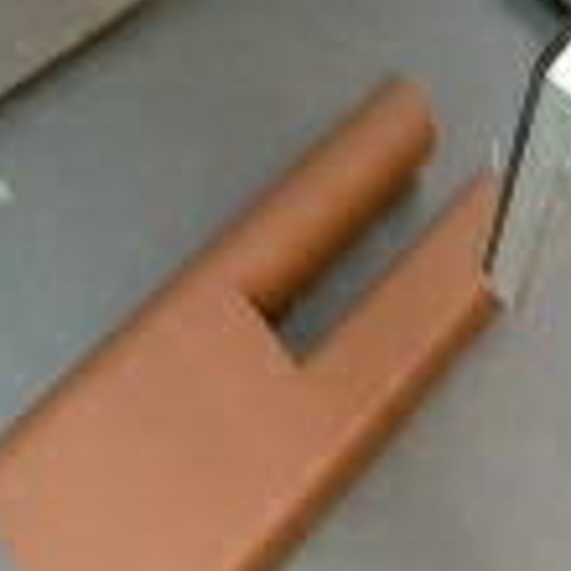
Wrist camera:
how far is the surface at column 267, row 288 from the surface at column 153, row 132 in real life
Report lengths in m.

about 0.07 m

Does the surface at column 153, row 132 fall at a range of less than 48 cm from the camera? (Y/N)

Y

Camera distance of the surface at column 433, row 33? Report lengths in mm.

about 286 mm

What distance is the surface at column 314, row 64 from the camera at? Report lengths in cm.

about 28 cm

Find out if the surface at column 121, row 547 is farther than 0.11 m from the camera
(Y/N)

Y

